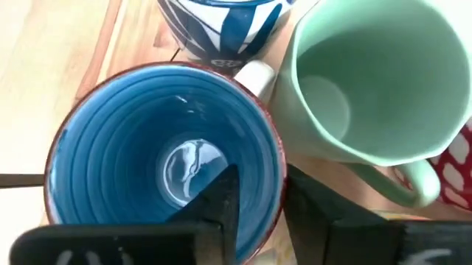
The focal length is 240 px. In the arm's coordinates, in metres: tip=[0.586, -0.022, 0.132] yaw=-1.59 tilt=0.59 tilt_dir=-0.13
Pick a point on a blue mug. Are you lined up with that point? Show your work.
Blue mug: pixel (171, 121)
Going straight down, the gripper lands at: (263, 173)
Error right in the picture ≈ -0.048 m
Error up in the picture ≈ 0.029 m
Picture right, in the arm's axes = (cos(yaw), sin(yaw)) = (cos(-1.59), sin(-1.59)) = (-0.019, -1.000)
Picture up, in the arm's axes = (-sin(yaw), cos(yaw)) = (1.000, -0.019)
Move = error right × picture right + error up × picture up = -0.048 × (-0.019, -1.000) + 0.029 × (1.000, -0.019) = (0.030, 0.047) m
New position = tip + move = (0.586, -0.022) + (0.030, 0.047) = (0.616, 0.025) m
Length of the move = √(0.030² + 0.047²) = 0.056 m
Lined up (within 0.02 m)? 0.056 ≥ 0.02, so no
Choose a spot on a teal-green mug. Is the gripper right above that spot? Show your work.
Teal-green mug: pixel (369, 109)
Going straight down, the gripper lands at: (263, 173)
Error right in the picture ≈ 0.085 m
Error up in the picture ≈ 0.049 m
Picture right, in the arm's axes = (cos(yaw), sin(yaw)) = (cos(-1.59), sin(-1.59)) = (-0.019, -1.000)
Picture up, in the arm's axes = (-sin(yaw), cos(yaw)) = (1.000, -0.019)
Move = error right × picture right + error up × picture up = 0.085 × (-0.019, -1.000) + 0.049 × (1.000, -0.019) = (0.047, -0.086) m
New position = tip + move = (0.586, -0.022) + (0.047, -0.086) = (0.633, -0.108) m
Length of the move = √(0.047² + (-0.086)²) = 0.098 m
Lined up (within 0.02 m)? 0.098 ≥ 0.02, so no
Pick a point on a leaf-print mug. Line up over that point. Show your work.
Leaf-print mug: pixel (223, 29)
Going straight down, the gripper lands at: (263, 173)
Error right in the picture ≈ -0.020 m
Error up in the picture ≈ 0.067 m
Picture right, in the arm's axes = (cos(yaw), sin(yaw)) = (cos(-1.59), sin(-1.59)) = (-0.019, -1.000)
Picture up, in the arm's axes = (-sin(yaw), cos(yaw)) = (1.000, -0.019)
Move = error right × picture right + error up × picture up = -0.020 × (-0.019, -1.000) + 0.067 × (1.000, -0.019) = (0.067, 0.019) m
New position = tip + move = (0.586, -0.022) + (0.067, 0.019) = (0.653, -0.003) m
Length of the move = √(0.067² + 0.019²) = 0.070 m
Lined up before the move (within 0.02 m)? 0.070 ≥ 0.02, so no
